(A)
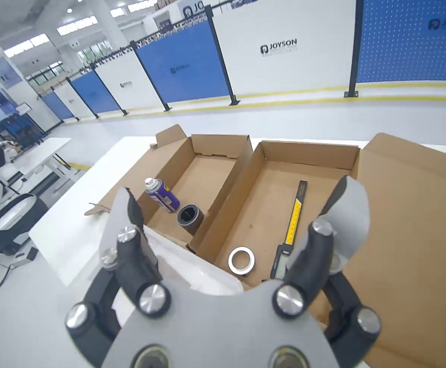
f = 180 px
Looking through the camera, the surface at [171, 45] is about 2.3 m away.
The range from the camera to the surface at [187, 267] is 0.4 m.
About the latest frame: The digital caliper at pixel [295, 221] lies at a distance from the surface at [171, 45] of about 2.9 m.
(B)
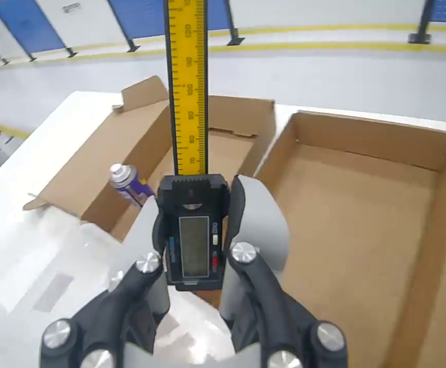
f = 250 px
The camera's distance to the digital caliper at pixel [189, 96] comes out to 0.1 m.
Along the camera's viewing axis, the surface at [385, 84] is 1.6 m out.
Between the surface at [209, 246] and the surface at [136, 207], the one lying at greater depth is the surface at [136, 207].
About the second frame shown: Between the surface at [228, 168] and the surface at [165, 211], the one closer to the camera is the surface at [165, 211].
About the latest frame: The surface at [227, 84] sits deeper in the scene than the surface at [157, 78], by 1.5 m.
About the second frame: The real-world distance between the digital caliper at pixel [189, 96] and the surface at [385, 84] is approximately 1.9 m.
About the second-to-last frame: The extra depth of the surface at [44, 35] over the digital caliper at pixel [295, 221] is 3.7 m.
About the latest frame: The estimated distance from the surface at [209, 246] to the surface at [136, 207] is 0.4 m.
